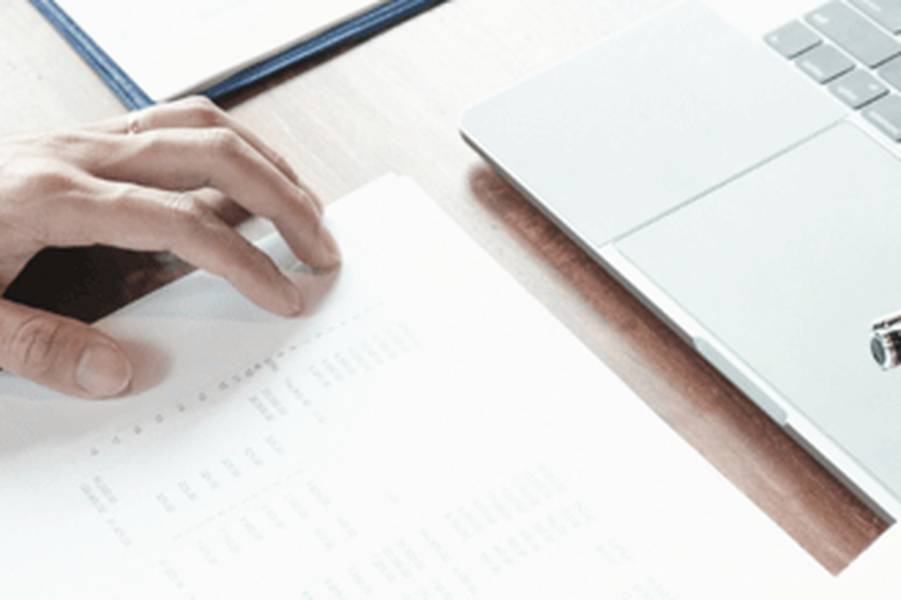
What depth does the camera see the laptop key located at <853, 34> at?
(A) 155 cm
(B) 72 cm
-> (B) 72 cm
